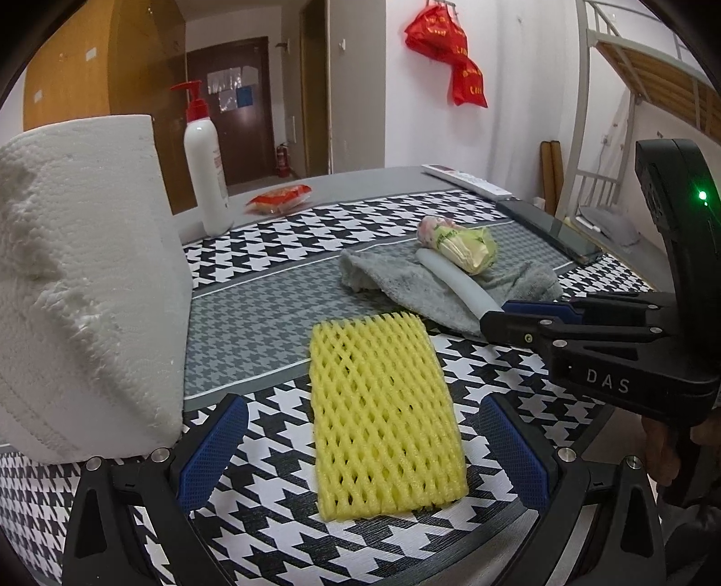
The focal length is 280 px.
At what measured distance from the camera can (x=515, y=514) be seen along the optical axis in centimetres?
8.3

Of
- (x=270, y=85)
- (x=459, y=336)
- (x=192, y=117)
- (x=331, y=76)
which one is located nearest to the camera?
(x=459, y=336)

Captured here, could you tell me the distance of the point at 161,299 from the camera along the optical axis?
141 millimetres

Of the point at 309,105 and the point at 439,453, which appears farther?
the point at 309,105

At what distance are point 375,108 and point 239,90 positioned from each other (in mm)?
2650

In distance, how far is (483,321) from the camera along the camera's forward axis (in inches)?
6.27

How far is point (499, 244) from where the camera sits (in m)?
0.28

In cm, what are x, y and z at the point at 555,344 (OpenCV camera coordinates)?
(8.1, 2.0, 9.5)

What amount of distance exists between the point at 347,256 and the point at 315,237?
0.343 ft

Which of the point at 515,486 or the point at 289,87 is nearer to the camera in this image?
the point at 515,486

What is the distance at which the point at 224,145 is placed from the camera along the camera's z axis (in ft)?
9.60

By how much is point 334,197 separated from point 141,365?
0.34m

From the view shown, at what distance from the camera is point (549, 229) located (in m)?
0.29

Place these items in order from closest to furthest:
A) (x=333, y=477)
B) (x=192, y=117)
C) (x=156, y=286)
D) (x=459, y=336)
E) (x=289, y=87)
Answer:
(x=333, y=477)
(x=156, y=286)
(x=459, y=336)
(x=192, y=117)
(x=289, y=87)

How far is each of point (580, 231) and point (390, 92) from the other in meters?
1.13

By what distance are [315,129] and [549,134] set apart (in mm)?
2058

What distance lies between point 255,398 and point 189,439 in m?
0.07

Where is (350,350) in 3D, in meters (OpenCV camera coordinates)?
(-0.006, 0.032, 0.152)

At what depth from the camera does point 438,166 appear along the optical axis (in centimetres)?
49.9

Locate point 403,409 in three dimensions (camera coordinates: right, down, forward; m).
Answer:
(0.020, 0.054, 0.123)

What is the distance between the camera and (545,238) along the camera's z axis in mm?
291

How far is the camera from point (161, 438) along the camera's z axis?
100 mm
